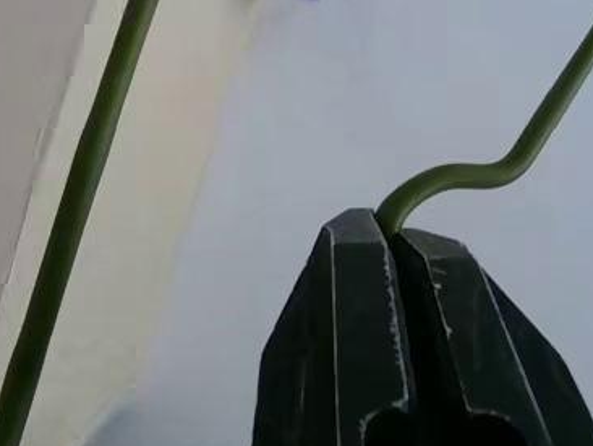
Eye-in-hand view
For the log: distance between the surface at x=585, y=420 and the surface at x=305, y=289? 3.3 centimeters
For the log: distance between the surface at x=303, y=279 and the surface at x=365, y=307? 1.2 centimeters
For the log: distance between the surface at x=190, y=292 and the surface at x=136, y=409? 13.7 centimeters
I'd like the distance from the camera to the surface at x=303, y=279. 7.9 centimeters
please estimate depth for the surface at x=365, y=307 6.9 centimeters
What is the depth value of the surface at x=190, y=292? 69.7 centimeters
